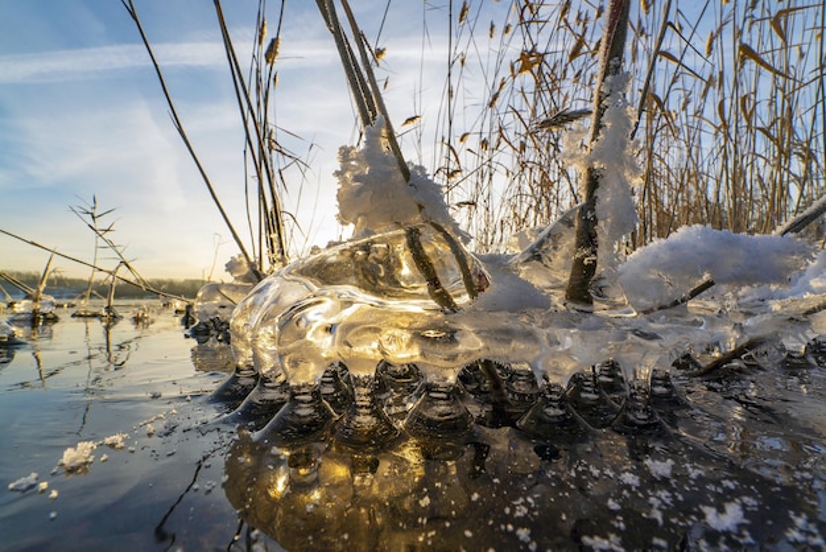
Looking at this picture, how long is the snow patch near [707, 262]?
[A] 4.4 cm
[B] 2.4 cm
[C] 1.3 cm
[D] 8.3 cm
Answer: [D] 8.3 cm
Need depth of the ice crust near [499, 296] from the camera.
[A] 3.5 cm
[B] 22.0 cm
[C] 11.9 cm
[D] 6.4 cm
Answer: [B] 22.0 cm
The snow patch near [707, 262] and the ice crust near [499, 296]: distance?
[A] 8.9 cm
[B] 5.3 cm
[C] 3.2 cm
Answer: [A] 8.9 cm
